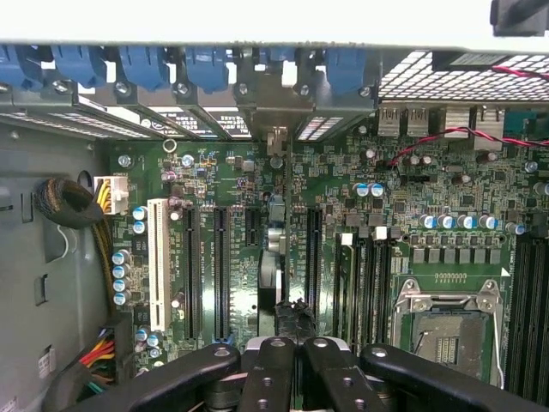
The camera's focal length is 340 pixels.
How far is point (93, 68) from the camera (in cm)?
10.0
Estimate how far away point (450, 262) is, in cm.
22.6
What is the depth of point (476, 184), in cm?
22.5
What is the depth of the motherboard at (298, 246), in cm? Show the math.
Physical size ~ 27.4 cm
Edges: (113, 239), (515, 255)
Apparent size = sqrt((515 - 113)**2 + (255 - 239)**2) = 402 px
Depth = focal length * physical size / apparent size = 340 * 27.4 / 402 = 23.2 cm
